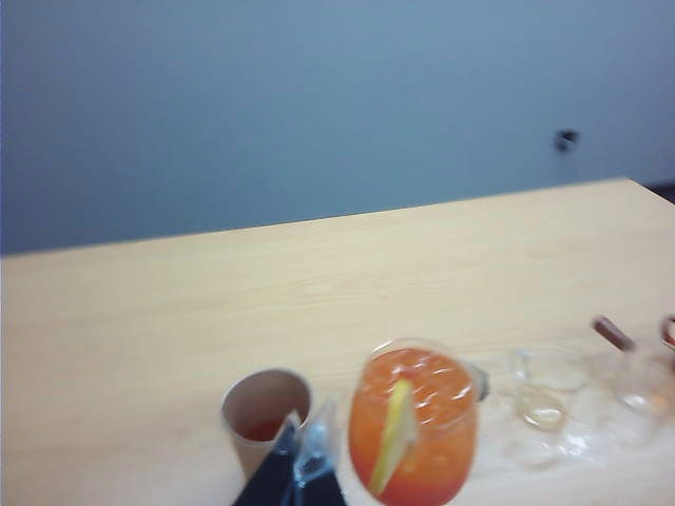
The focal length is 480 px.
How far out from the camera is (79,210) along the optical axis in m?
1.745

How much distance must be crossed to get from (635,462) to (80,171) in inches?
69.42

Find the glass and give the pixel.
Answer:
(423, 464)

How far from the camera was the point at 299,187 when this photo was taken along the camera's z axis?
188.8cm

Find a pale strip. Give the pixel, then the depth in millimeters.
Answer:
(397, 438), 241 millimeters

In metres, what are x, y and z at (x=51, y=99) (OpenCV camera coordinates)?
(-0.925, -0.485, 1.506)

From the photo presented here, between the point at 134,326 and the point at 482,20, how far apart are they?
1.681m

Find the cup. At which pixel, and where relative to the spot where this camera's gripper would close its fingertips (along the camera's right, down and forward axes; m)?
[258,405], offset (-0.068, 0.095, 0.326)

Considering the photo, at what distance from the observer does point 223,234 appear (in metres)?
0.780

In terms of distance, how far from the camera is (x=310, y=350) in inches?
22.15

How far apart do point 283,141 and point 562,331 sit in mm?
1373

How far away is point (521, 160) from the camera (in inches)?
84.78

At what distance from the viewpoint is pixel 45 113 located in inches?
60.06

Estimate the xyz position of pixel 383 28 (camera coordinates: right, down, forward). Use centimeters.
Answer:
(12.7, -77.6, 165.5)

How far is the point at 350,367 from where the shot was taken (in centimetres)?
54.2

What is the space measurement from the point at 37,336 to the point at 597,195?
92.9 cm

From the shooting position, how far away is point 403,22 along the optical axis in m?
1.668

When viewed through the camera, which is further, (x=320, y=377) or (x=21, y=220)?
(x=21, y=220)

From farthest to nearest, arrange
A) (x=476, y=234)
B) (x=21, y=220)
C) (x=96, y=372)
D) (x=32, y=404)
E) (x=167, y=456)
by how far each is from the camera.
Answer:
(x=21, y=220)
(x=476, y=234)
(x=96, y=372)
(x=32, y=404)
(x=167, y=456)

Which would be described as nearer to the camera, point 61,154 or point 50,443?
point 50,443
